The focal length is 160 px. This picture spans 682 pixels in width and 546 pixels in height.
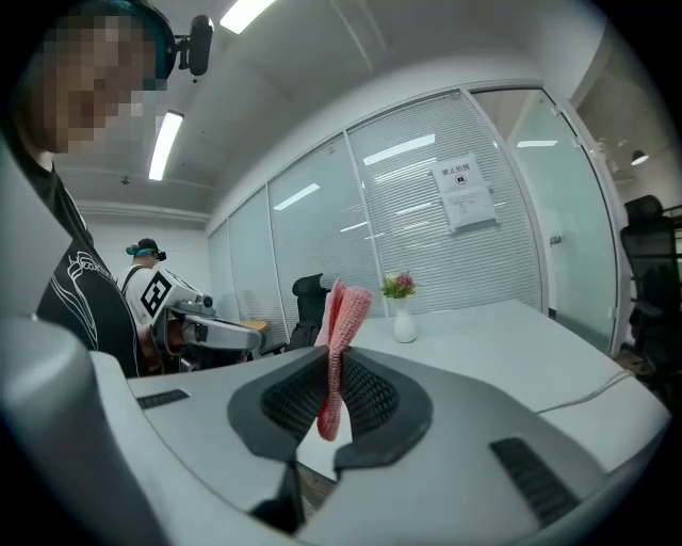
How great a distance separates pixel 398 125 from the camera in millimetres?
1071

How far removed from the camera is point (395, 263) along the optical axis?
1135mm

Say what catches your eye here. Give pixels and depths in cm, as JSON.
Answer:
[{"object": "cloth", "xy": [347, 305], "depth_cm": 10.5}]

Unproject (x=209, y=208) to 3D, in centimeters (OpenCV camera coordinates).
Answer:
(-281.6, -128.4, 290.5)

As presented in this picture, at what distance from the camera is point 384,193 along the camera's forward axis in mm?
1164

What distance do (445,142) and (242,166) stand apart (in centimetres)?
281.1

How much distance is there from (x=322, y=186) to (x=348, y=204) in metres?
0.364

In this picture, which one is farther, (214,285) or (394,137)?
(214,285)

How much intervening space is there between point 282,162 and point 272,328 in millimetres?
2022

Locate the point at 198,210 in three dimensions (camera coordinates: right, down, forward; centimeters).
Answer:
(-309.1, -125.2, 284.8)

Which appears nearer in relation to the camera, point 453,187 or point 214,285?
point 453,187

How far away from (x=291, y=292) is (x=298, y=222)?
0.736m

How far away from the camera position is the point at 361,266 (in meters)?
1.275

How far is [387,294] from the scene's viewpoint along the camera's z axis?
0.695 meters

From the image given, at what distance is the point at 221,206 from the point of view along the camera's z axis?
8.488ft

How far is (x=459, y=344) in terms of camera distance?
1.621ft

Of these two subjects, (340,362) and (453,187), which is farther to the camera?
(453,187)

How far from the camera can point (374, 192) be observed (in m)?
1.203
